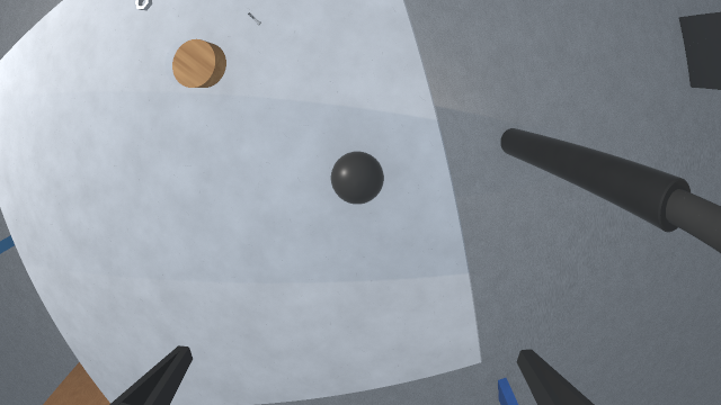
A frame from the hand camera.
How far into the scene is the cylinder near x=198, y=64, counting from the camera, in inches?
13.0
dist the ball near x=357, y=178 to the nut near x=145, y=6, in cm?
34.2
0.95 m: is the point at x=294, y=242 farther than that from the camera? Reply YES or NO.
NO
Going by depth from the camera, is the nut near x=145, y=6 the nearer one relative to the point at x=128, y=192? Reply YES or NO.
YES
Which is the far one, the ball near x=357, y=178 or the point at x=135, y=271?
point at x=135, y=271
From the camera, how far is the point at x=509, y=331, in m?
1.279
